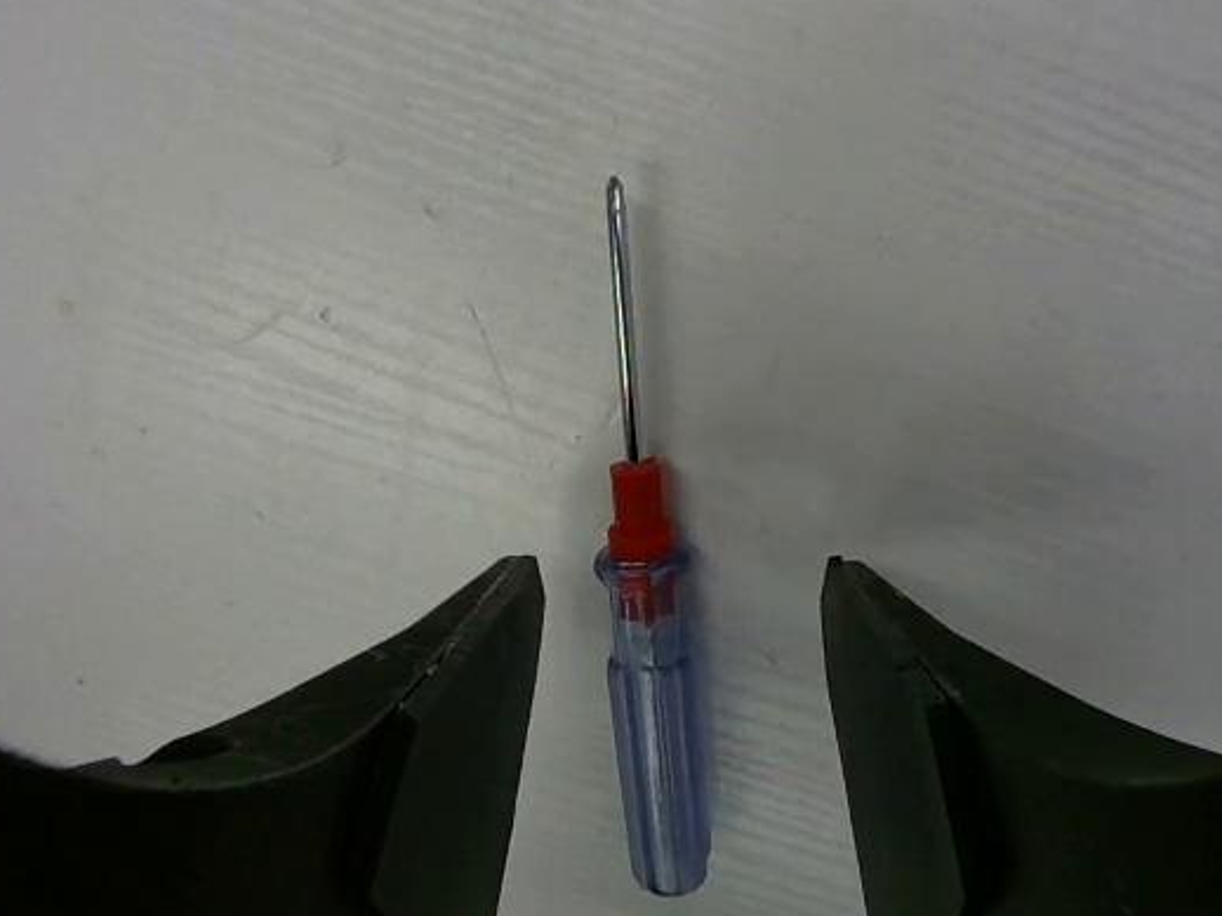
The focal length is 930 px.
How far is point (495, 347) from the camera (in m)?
0.154
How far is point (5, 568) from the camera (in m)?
0.182
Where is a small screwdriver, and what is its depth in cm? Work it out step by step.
Location: (641, 566)
Edges: (608, 182), (670, 896)
Size in the image = √((670 - 608)² + (896 - 182)²) = 717 px
Real size ≈ 12.8 cm
Distance = focal length · real size / size in the image = 930 · 12.8 / 717 = 16.6 cm
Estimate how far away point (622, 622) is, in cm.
16.0
